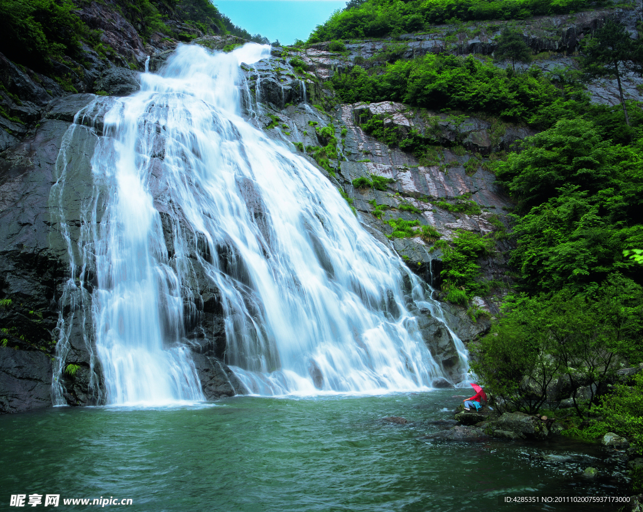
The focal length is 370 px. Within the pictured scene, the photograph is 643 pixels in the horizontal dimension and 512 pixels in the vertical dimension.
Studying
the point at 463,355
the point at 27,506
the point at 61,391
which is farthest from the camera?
the point at 463,355

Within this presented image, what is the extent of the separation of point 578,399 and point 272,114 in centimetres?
2339

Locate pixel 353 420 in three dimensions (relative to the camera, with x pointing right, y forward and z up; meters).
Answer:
(0.75, 8.62, -3.82)

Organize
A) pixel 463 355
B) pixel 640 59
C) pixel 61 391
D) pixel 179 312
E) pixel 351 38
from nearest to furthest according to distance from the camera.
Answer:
1. pixel 61 391
2. pixel 179 312
3. pixel 463 355
4. pixel 640 59
5. pixel 351 38

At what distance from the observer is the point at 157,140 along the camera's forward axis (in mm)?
17219

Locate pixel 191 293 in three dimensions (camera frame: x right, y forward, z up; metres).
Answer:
(-4.21, 11.98, -1.22)

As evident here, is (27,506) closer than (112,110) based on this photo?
Yes

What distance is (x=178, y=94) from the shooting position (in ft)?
72.4

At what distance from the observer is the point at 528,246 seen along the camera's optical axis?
65.4 ft

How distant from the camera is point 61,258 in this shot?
36.8ft

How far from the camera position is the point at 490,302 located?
19.2 m

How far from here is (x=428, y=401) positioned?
1111 cm

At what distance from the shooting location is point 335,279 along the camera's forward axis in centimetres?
1642

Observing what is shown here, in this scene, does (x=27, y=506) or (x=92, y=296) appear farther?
(x=92, y=296)

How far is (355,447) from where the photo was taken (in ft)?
22.3

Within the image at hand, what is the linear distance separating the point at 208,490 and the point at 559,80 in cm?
4214

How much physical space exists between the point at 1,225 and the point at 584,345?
624 inches

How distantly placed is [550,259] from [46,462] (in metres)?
19.0

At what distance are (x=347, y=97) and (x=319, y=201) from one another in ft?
54.9

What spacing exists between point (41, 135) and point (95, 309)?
9.02 m

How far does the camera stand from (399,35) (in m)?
41.2

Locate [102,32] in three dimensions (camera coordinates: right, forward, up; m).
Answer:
(-15.14, 25.56, 15.37)

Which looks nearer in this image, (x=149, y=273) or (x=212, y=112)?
(x=149, y=273)
